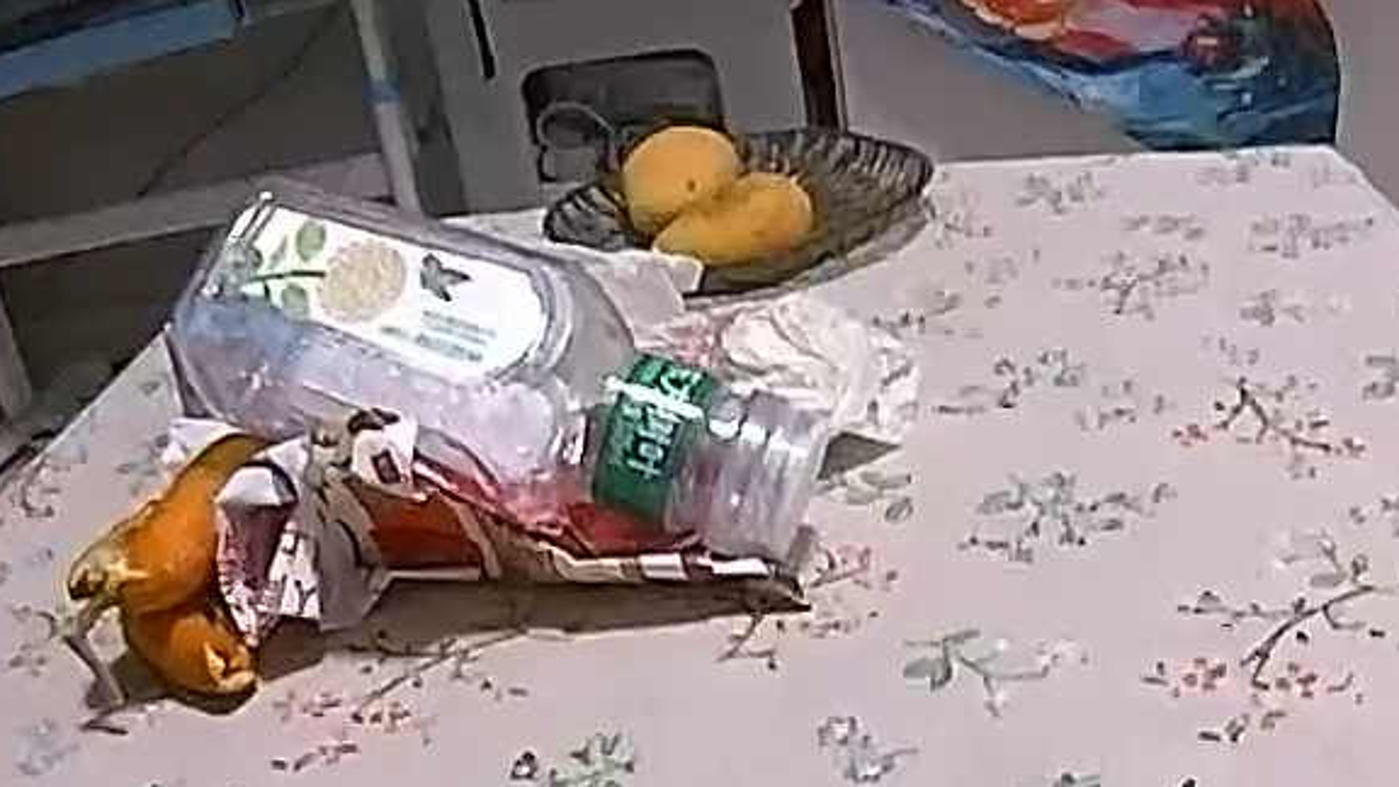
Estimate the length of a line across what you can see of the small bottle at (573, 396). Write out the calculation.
True size ≈ 15.6 cm
Endpoints: (203, 274), (816, 476)
Apparent size = √((816 - 203)² + (476 - 274)²) = 645 px
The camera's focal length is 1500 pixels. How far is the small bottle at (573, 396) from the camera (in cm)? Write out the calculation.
Depth = focal length × true size / apparent size = 1500 × 15.6 / 645 = 36.3 cm
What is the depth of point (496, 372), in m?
0.34
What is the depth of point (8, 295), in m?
1.78
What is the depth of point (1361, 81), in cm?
123.8
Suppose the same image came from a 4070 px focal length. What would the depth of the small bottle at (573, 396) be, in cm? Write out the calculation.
Depth = focal length × true size / apparent size = 4070 × 15.6 / 645 = 98.4 cm
